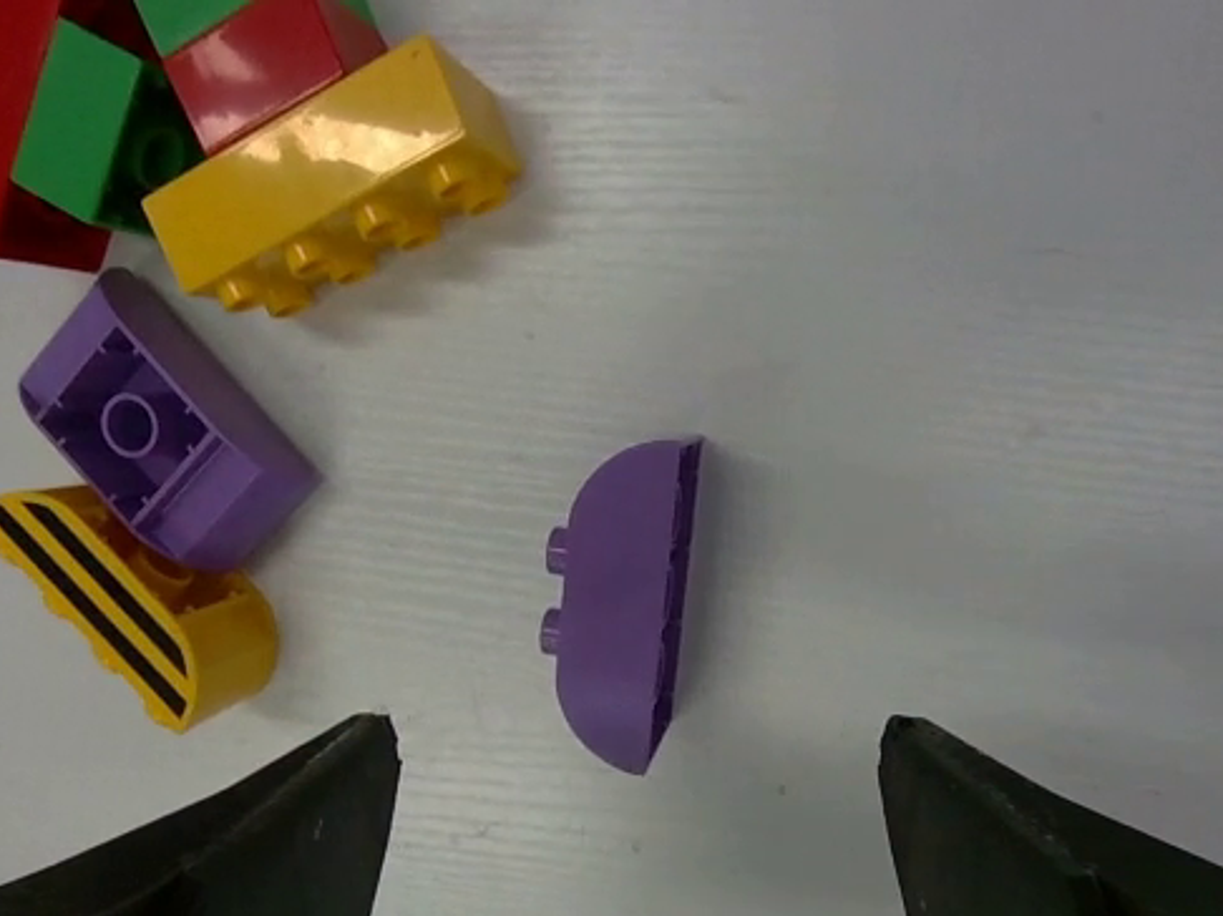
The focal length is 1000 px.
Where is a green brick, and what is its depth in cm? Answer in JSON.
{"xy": [106, 137], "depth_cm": 18.2}
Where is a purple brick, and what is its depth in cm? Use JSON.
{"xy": [129, 396], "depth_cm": 20.2}
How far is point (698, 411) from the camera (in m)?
0.201
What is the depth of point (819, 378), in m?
0.196
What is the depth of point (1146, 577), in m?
0.191
